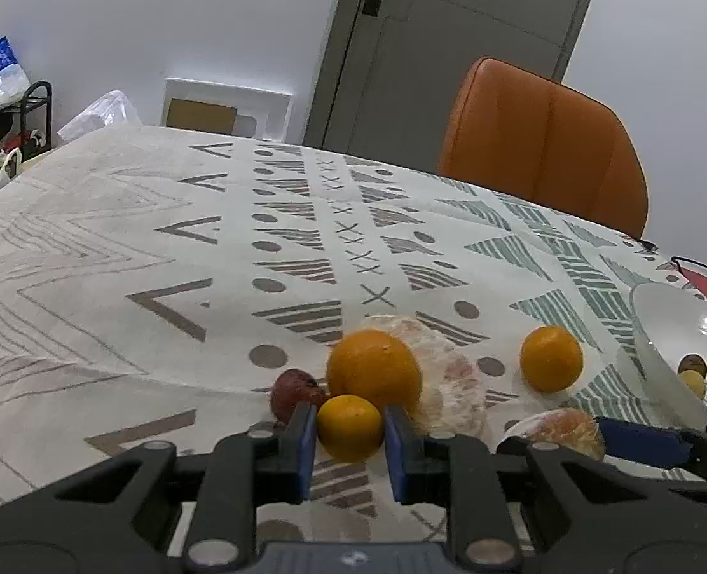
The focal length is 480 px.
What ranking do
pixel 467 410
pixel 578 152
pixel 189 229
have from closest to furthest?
1. pixel 467 410
2. pixel 189 229
3. pixel 578 152

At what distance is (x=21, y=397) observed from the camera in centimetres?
15.8

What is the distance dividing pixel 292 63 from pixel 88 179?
136.7 centimetres

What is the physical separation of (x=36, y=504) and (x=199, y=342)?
0.523 ft

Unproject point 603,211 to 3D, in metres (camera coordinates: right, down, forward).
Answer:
(0.485, -0.150, 0.824)

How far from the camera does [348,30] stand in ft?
4.794

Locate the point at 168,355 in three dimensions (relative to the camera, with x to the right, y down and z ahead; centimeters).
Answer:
(-8.5, 3.1, 20.5)

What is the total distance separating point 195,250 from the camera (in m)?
0.277

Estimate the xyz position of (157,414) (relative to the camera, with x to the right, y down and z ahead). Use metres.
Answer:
(-0.081, 0.052, 0.179)

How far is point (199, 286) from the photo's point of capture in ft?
0.803

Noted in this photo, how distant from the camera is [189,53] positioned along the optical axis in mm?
1440

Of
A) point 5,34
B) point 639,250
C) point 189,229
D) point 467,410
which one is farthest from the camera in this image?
point 5,34

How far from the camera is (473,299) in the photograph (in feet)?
1.018

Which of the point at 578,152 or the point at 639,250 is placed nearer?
the point at 639,250

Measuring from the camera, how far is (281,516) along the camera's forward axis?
158 millimetres

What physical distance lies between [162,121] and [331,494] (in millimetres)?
1632

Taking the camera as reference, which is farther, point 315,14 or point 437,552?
point 315,14

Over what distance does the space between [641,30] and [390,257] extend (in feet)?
4.810

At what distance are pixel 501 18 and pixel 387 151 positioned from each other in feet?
2.215

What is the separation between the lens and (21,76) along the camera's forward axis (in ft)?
4.221

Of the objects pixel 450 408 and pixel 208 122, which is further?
pixel 208 122

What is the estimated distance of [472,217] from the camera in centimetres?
43.9

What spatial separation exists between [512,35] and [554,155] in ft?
3.264
